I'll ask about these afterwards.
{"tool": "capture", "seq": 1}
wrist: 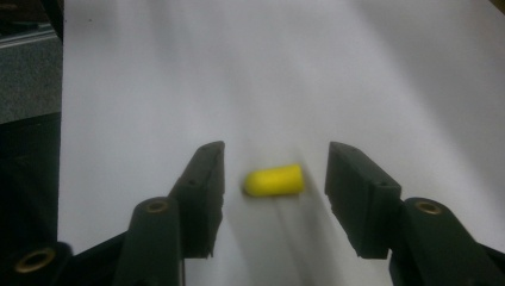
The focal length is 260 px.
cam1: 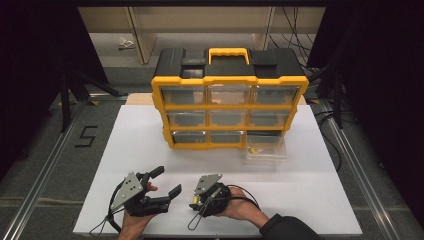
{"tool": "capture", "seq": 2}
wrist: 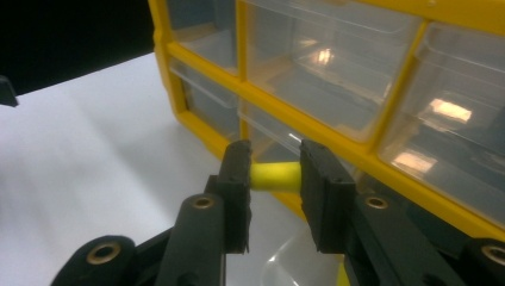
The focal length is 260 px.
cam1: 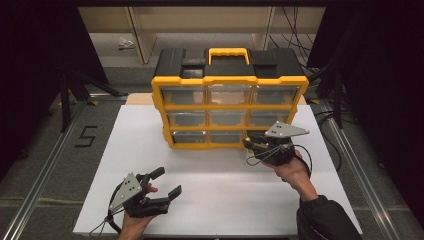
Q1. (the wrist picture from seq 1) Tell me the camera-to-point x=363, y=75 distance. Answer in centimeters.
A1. Depth: 14.7 cm.

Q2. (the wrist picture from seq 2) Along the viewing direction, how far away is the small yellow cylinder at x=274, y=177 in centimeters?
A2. Estimated at 8.9 cm.

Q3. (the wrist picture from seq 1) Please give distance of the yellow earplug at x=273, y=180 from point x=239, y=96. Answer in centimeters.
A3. Close to 5.3 cm.

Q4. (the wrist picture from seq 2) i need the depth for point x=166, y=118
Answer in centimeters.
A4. Roughly 38.0 cm.

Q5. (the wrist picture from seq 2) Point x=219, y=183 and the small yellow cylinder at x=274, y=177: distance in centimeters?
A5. Around 2.3 cm, point to point.

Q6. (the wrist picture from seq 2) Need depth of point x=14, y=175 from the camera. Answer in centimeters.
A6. The camera is 30.3 cm from point x=14, y=175.

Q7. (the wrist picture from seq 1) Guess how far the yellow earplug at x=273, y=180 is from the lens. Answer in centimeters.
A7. Maybe 11.0 cm.

